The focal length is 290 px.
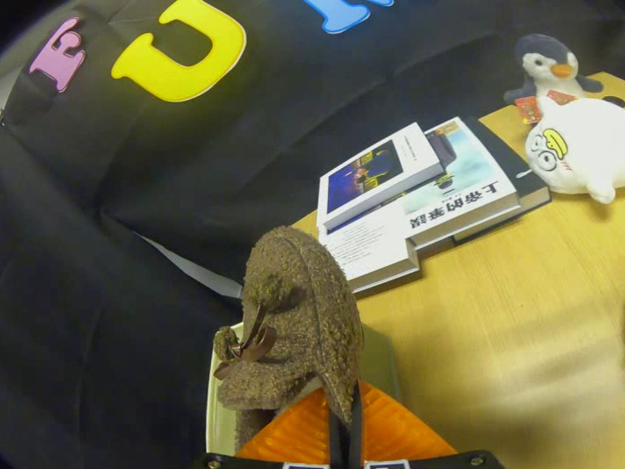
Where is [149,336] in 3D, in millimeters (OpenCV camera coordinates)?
(-533, 347, 786)

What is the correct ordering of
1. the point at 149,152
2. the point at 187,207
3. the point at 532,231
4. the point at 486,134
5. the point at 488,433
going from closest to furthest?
the point at 488,433 → the point at 532,231 → the point at 486,134 → the point at 149,152 → the point at 187,207

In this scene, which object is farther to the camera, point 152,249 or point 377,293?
point 152,249

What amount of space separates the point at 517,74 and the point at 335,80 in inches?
17.45

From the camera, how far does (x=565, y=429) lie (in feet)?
0.48

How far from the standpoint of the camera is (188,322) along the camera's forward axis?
0.90 metres

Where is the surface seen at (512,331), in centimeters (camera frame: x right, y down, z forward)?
(23.2, 12.4, 26.9)

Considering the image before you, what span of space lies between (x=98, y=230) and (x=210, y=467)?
3.546 ft

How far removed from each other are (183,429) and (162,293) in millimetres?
517

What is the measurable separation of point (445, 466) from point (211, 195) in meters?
0.90

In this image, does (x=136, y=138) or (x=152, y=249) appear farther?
(x=152, y=249)

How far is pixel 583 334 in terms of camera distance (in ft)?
0.65

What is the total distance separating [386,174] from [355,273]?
0.634 feet

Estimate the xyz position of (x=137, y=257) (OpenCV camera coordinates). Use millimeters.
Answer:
(-616, 70, 906)

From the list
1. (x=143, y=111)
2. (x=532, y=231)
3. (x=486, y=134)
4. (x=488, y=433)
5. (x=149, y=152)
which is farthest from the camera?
(x=149, y=152)

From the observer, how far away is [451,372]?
29.1 cm

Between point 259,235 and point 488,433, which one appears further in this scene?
point 259,235

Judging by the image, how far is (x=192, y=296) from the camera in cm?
96.3

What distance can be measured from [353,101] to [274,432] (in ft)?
2.33

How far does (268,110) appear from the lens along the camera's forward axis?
66.0cm

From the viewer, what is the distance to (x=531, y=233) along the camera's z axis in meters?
0.32

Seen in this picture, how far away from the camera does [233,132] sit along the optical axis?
0.70 metres

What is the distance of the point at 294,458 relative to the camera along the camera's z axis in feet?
0.22
